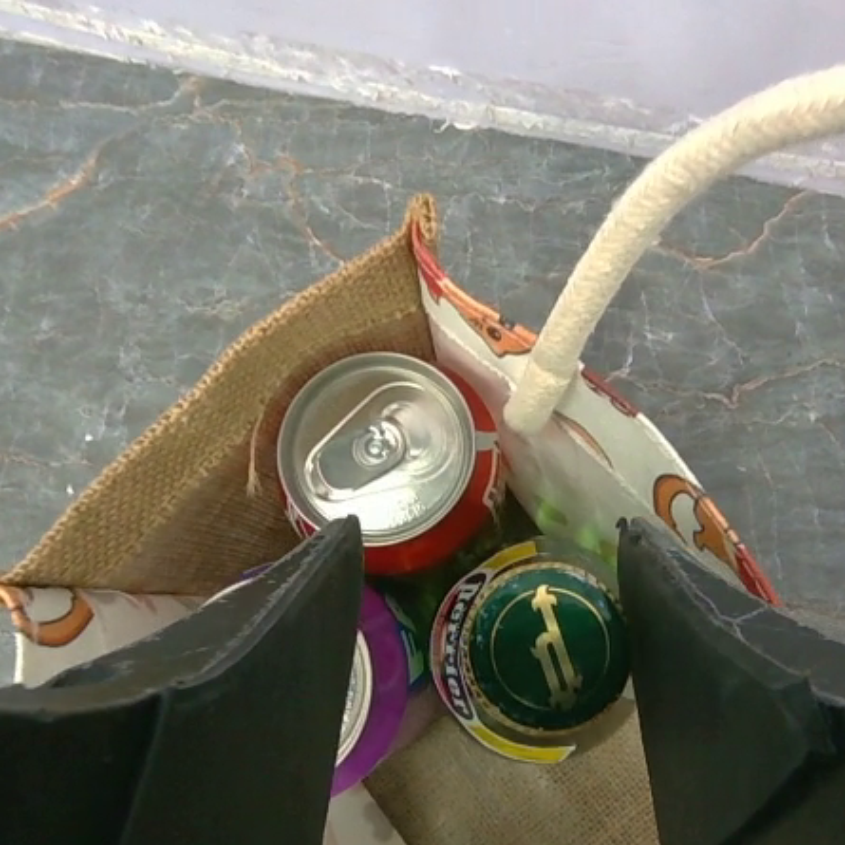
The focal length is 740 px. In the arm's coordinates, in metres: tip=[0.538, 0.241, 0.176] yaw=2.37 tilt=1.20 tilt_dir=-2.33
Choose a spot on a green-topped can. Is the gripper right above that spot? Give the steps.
Green-topped can: pixel (545, 646)
Going straight down, the gripper lands at: (505, 618)
Error right in the picture ≈ 0.010 m
Error up in the picture ≈ -0.022 m
Picture right, in the arm's axes = (cos(yaw), sin(yaw)) = (cos(2.37), sin(2.37)) = (-0.717, 0.697)
Picture up, in the arm's axes = (-sin(yaw), cos(yaw)) = (-0.697, -0.717)
Move = error right · picture right + error up · picture up = 0.010 · (-0.717, 0.697) + (-0.022) · (-0.697, -0.717) = (0.008, 0.023) m
New position = tip + move = (0.538, 0.241) + (0.008, 0.023) = (0.546, 0.264) m
Length of the move = √(0.008² + 0.023²) = 0.024 m
Lined up (within 0.02 m)? 0.024 ≥ 0.02, so no
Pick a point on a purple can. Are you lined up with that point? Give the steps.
Purple can: pixel (369, 699)
Going straight down, the gripper lands at: (505, 618)
Error right in the picture ≈ -0.032 m
Error up in the picture ≈ -0.031 m
Picture right, in the arm's axes = (cos(yaw), sin(yaw)) = (cos(2.37), sin(2.37)) = (-0.717, 0.697)
Picture up, in the arm's axes = (-sin(yaw), cos(yaw)) = (-0.697, -0.717)
Move = error right · picture right + error up · picture up = -0.032 · (-0.717, 0.697) + (-0.031) · (-0.697, -0.717) = (0.045, 0.000) m
New position = tip + move = (0.538, 0.241) + (0.045, 0.000) = (0.583, 0.241) m
Length of the move = √(0.045² + 0.000²) = 0.045 m
Lined up (within 0.02 m)? 0.045 ≥ 0.02, so no
